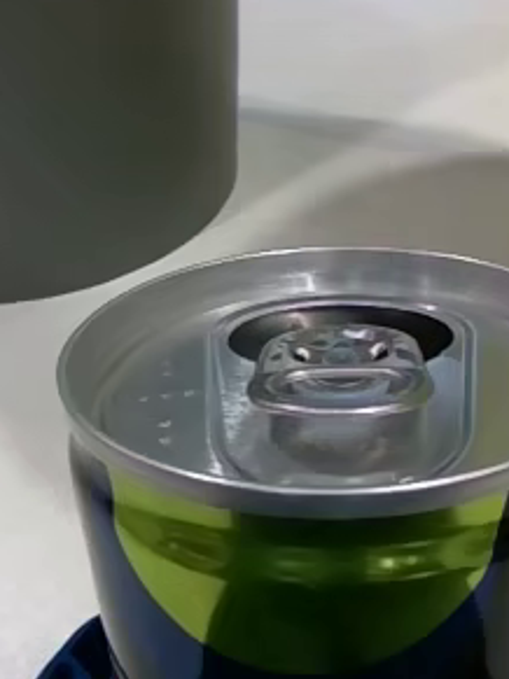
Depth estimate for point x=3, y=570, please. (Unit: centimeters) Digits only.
22.8
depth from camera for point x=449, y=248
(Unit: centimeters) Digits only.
31.5
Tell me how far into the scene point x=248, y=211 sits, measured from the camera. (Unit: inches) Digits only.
13.5
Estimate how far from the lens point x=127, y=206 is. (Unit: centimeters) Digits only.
30.4
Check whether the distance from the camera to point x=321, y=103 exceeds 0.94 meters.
No.
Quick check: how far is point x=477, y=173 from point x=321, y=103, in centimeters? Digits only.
8.7
